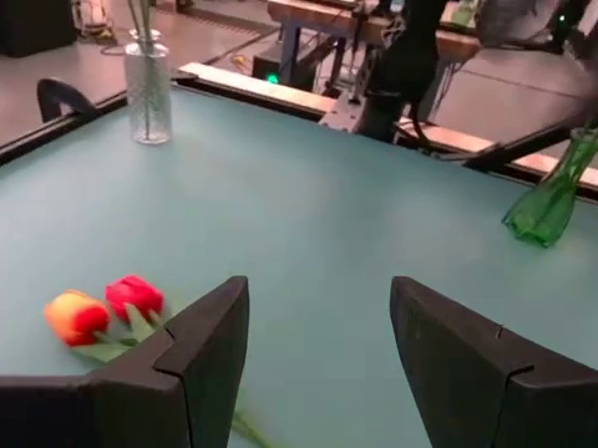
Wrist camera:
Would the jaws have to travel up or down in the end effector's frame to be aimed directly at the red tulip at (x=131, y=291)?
down

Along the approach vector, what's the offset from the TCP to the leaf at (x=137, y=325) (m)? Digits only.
0.148

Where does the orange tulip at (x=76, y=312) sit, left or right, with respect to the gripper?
left

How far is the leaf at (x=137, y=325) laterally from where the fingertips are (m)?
left by 0.117

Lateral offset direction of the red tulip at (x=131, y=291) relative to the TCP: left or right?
left

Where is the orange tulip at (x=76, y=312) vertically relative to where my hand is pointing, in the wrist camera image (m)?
down by 0.095

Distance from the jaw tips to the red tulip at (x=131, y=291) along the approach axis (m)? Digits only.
0.173

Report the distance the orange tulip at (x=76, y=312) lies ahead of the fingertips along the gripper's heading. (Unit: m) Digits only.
0.144

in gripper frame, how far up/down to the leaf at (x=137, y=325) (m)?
down by 0.108

